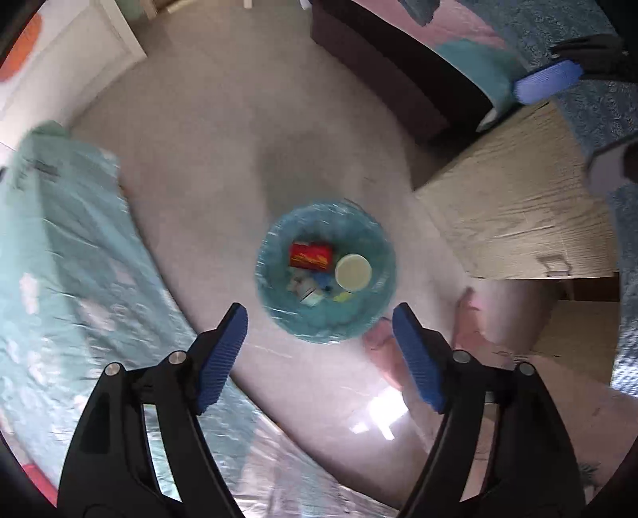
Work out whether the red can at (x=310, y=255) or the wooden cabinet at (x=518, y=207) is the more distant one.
red can
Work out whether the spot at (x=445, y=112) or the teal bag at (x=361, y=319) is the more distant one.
spot at (x=445, y=112)
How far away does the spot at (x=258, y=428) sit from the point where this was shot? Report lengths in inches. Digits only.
17.2
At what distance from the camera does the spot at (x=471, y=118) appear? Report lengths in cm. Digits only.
45.4
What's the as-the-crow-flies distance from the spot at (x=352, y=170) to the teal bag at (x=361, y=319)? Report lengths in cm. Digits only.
44.7
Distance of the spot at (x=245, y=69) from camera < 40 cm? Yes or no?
no
